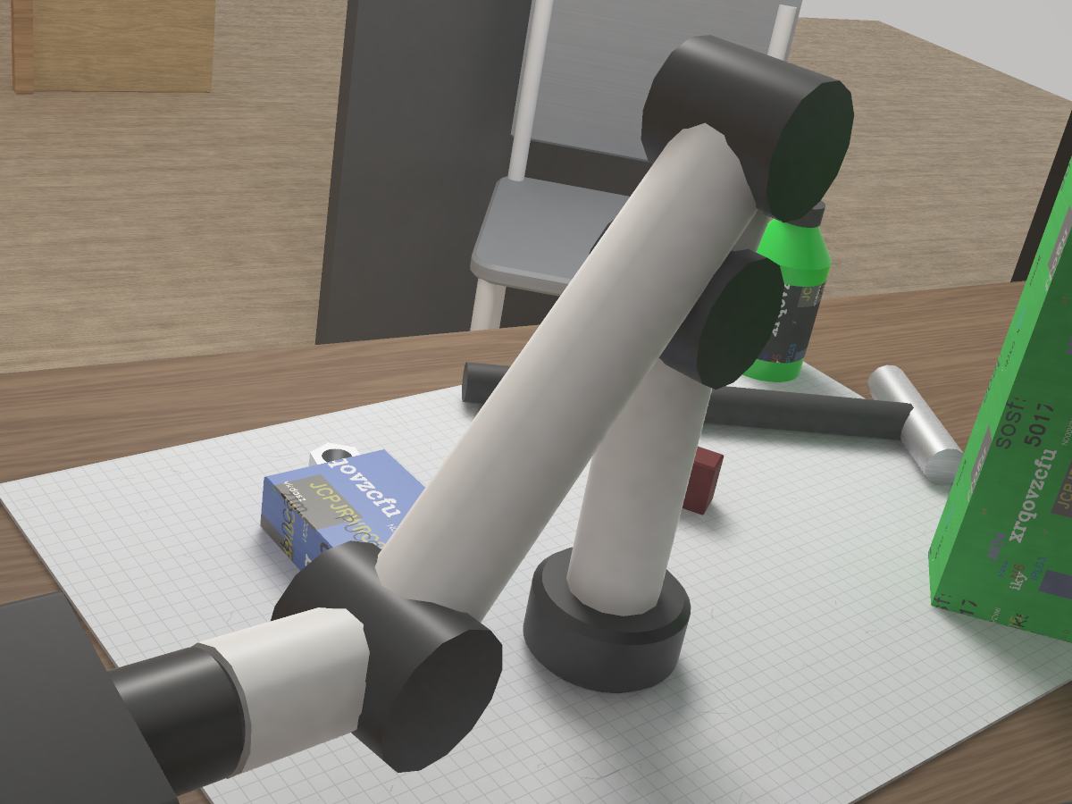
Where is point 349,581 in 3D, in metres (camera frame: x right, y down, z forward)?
(-0.064, 0.062, 0.469)

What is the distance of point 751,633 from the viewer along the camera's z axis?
673 mm

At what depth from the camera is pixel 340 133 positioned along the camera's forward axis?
7.365 ft

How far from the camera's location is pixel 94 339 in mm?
2530

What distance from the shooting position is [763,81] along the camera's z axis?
1.679ft

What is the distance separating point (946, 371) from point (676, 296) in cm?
55.8

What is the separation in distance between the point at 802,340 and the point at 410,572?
0.519 m

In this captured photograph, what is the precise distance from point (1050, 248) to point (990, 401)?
0.089 m

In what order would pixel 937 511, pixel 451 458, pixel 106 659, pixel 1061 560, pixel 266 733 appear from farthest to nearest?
pixel 937 511 > pixel 1061 560 > pixel 106 659 > pixel 451 458 > pixel 266 733

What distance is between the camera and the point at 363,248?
2.352m

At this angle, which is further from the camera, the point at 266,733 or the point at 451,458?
the point at 451,458

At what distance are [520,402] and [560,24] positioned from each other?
1800 mm

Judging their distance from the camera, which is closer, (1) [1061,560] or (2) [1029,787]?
(2) [1029,787]

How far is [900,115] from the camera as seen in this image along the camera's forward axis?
503.3 centimetres

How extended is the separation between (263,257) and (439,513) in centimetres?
259.0

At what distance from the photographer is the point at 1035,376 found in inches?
25.72

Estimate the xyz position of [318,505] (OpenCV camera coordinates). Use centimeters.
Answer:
(-10.5, 5.0, 65.6)

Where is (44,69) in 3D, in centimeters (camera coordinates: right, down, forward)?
(-133.2, -90.1, 367.7)

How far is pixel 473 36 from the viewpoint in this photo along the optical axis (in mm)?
2254

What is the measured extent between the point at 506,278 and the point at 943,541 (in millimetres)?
1284

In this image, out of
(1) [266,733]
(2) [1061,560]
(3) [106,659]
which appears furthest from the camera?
(2) [1061,560]

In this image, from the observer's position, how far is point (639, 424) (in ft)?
1.855
